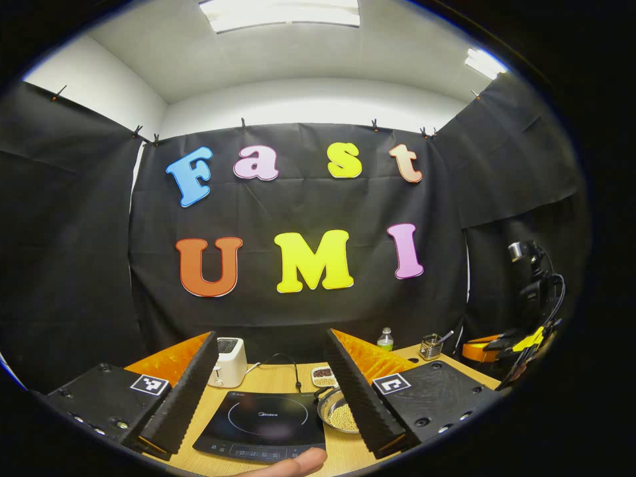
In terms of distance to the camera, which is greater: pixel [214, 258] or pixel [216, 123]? pixel [216, 123]
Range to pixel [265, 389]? approximately 51.8 cm
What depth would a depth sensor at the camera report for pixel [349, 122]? approximately 120.8 cm
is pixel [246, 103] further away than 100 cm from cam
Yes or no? yes
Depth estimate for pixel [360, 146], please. approximately 109.8 cm
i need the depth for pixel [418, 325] approximately 86.2 cm
